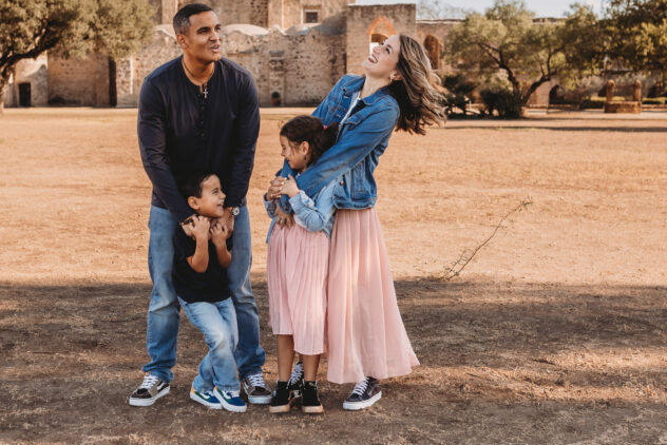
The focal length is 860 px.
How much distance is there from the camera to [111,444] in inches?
112

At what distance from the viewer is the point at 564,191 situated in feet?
33.1

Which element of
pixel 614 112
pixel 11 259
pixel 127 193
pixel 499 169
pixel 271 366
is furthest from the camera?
pixel 614 112

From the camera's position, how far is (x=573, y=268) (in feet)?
19.4

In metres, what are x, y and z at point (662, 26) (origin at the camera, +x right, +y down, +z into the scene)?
(10.06, -6.02, 27.10)

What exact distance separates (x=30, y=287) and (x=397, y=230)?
3343 mm

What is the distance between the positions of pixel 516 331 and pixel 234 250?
1.72 metres

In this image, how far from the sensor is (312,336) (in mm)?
3160

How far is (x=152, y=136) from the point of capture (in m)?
3.08

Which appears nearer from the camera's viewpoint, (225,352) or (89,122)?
(225,352)

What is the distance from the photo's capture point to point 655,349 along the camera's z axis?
409cm

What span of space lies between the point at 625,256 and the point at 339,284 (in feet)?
12.3

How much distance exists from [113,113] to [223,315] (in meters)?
33.6

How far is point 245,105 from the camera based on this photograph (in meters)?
3.25

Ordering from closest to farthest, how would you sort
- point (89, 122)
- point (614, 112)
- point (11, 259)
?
point (11, 259) < point (89, 122) < point (614, 112)

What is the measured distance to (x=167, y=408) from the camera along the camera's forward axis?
3.21m

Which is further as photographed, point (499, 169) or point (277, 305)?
point (499, 169)

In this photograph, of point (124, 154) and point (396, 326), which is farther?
point (124, 154)

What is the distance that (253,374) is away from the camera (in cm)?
342

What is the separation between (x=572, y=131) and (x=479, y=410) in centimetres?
2086

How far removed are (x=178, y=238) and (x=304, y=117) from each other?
2.17 ft

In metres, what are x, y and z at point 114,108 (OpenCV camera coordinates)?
(-11.09, -5.80, 42.72)

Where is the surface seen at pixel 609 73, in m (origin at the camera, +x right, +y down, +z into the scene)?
(14.58, -7.93, 46.63)
